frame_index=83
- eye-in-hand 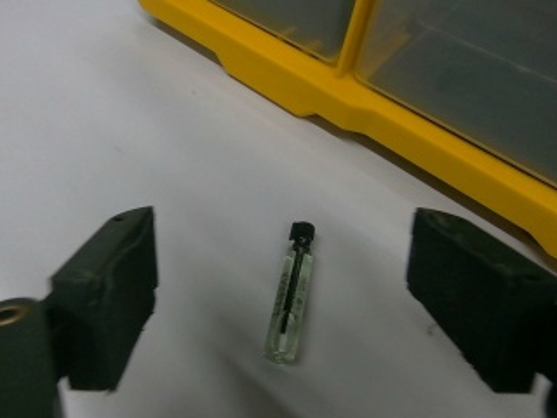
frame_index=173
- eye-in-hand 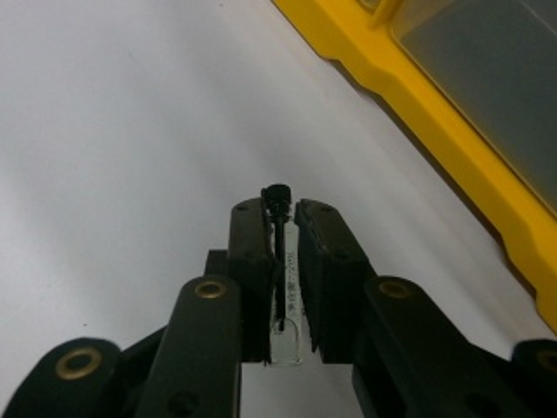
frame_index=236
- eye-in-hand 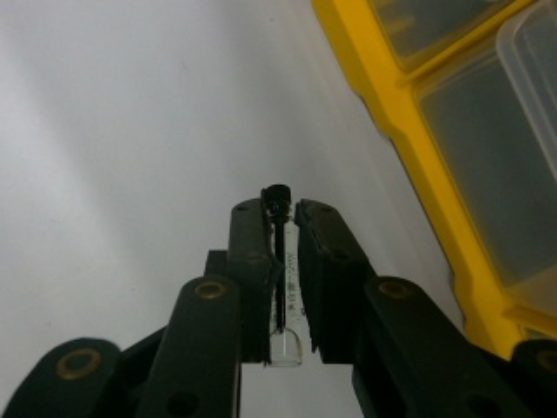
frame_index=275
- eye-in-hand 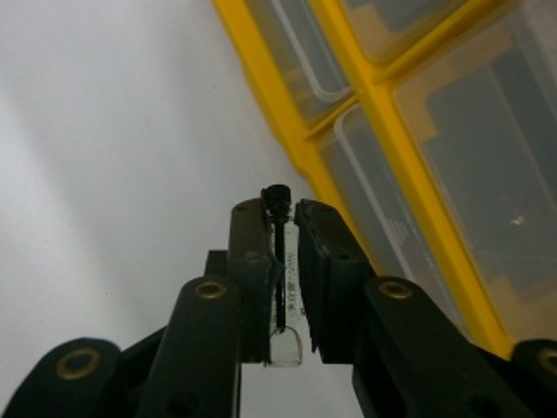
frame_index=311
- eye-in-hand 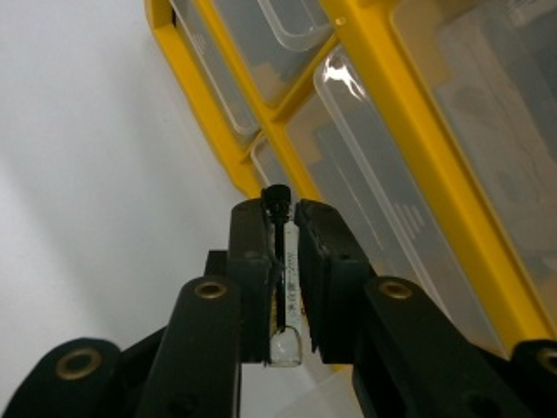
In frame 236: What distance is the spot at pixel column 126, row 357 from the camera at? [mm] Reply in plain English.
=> Seen from the camera, the spot at pixel column 126, row 357 lies at a depth of 60 millimeters.
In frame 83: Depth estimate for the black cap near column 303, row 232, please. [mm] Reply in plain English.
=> The black cap near column 303, row 232 is at a depth of 146 millimeters.
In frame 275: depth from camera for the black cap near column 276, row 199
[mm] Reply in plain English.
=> The distance from the camera to the black cap near column 276, row 199 comes out to 94 millimeters.
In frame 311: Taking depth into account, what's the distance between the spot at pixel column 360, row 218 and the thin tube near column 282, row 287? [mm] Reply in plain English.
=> distance from the spot at pixel column 360, row 218 to the thin tube near column 282, row 287 is roughly 95 millimeters
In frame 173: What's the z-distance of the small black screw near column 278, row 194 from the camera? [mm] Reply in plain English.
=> The camera sees the small black screw near column 278, row 194 at a depth of 94 millimeters.
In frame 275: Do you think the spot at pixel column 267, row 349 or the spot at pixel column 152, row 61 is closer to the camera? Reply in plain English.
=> The spot at pixel column 267, row 349 and the spot at pixel column 152, row 61 differ in depth, and the closer of them is the spot at pixel column 267, row 349.
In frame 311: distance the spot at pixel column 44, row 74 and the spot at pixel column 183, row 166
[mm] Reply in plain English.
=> The distance of the spot at pixel column 44, row 74 from the spot at pixel column 183, row 166 is about 129 millimeters.
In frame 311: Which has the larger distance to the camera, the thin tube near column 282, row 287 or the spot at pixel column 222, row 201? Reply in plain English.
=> Measured from the camera, the farther of the thin tube near column 282, row 287 and the spot at pixel column 222, row 201 is the spot at pixel column 222, row 201.
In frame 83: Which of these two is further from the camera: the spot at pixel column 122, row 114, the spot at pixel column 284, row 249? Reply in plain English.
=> Of the spot at pixel column 122, row 114 and the spot at pixel column 284, row 249, the one with the larger depth is the spot at pixel column 122, row 114.
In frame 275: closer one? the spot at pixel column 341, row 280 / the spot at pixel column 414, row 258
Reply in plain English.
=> The nearer to the camera, of the spot at pixel column 341, row 280 and the spot at pixel column 414, row 258, is the spot at pixel column 341, row 280.
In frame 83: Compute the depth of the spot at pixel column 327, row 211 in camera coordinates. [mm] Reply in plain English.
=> The range from the camera to the spot at pixel column 327, row 211 is 160 millimeters.
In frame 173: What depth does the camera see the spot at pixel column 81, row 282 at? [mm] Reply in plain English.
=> Seen from the camera, the spot at pixel column 81, row 282 lies at a depth of 134 millimeters.
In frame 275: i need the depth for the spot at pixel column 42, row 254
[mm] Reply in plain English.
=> In camera coordinates, the spot at pixel column 42, row 254 has a depth of 228 millimeters.
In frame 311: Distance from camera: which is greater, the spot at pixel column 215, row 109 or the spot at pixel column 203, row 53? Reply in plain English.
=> Looking at the spot at pixel column 215, row 109 and the spot at pixel column 203, row 53, the one further back is the spot at pixel column 215, row 109.
